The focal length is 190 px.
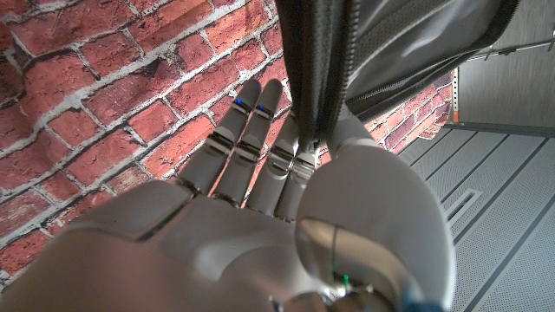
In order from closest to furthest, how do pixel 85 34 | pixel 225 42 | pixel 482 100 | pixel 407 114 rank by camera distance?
pixel 85 34 → pixel 225 42 → pixel 407 114 → pixel 482 100

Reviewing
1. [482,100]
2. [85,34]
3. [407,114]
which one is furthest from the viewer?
[482,100]

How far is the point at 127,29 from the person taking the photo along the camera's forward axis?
404 millimetres

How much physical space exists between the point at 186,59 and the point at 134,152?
22.8 centimetres

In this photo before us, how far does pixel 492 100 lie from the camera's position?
167.1cm

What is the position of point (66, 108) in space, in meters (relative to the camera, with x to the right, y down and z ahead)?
(-0.417, -0.097, 0.374)

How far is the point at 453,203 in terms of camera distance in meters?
1.389

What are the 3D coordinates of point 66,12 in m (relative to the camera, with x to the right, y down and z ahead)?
(-0.403, -0.261, 0.362)

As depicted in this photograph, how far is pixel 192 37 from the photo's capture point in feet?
1.461

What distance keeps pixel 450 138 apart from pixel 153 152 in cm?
245.4

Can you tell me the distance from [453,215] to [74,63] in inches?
75.39

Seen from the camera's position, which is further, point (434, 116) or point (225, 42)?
point (434, 116)

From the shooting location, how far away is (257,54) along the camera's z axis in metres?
0.531

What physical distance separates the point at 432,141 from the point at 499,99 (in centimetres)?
54.3

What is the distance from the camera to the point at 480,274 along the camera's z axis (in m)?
1.033

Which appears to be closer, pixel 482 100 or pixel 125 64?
pixel 125 64

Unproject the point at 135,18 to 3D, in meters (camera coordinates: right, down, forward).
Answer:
(-0.307, -0.282, 0.407)

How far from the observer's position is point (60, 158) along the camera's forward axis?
41.9cm

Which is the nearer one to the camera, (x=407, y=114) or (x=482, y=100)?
(x=407, y=114)

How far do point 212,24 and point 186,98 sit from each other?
17.5 centimetres

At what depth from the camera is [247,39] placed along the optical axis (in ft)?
1.686

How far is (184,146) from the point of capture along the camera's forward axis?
19.15 inches

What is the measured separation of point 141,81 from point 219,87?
16.8 centimetres
